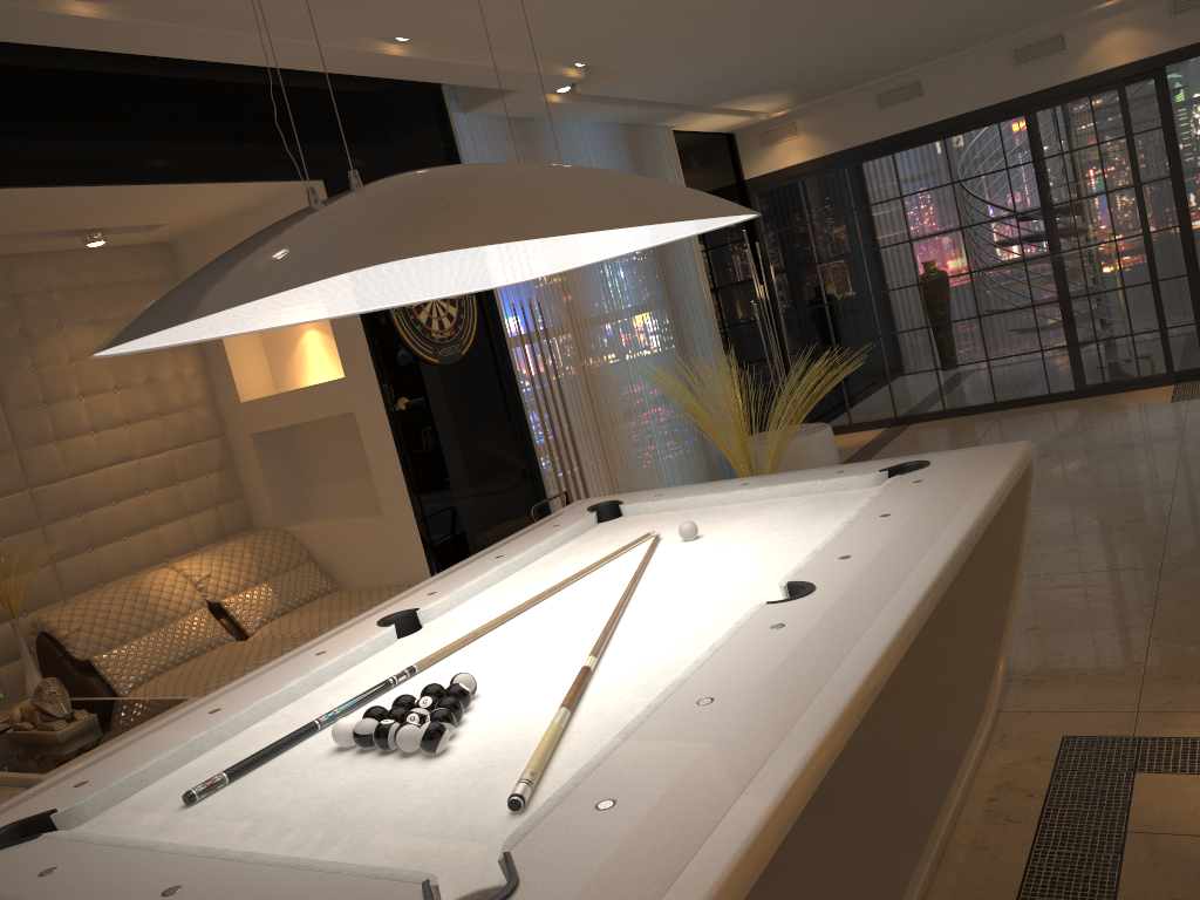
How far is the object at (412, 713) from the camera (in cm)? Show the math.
Opposite edges: (333, 740), (476, 685)
Real size ≈ 29.5 cm
Apparent size = √((476 − 333)² + (740 − 685)²) = 153 px
Focal length ≈ 1040 px
Distance = focal length × real size / apparent size = 1040 × 29.5 / 153 = 200.5 cm
